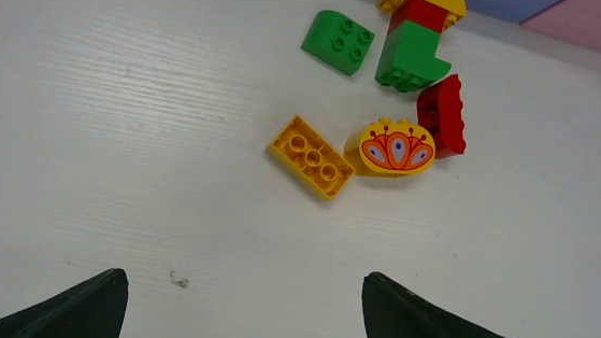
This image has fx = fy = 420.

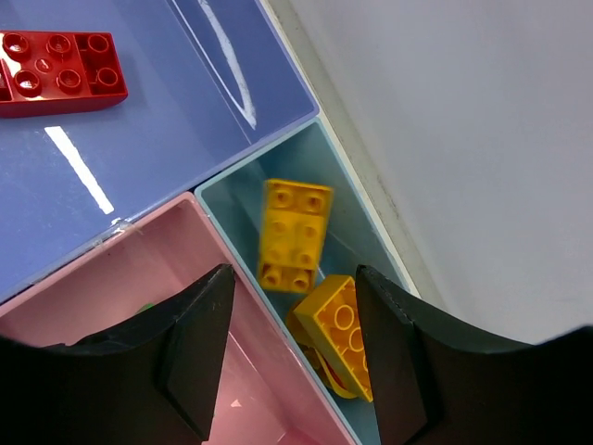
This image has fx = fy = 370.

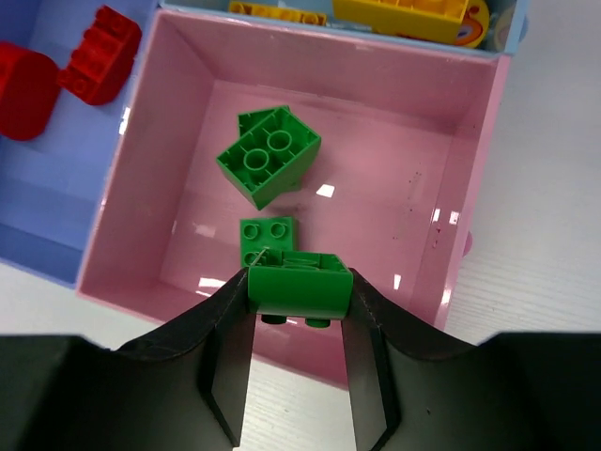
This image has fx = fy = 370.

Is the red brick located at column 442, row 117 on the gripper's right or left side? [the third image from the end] Going by the photo, right.
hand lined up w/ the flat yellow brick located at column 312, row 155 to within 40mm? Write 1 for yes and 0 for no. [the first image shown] 0
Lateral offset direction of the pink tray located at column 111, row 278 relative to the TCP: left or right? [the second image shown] Left, that's it.
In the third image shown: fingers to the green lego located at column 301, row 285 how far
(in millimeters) Distance is 29mm.
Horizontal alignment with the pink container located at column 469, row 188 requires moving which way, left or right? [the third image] I'd say right.
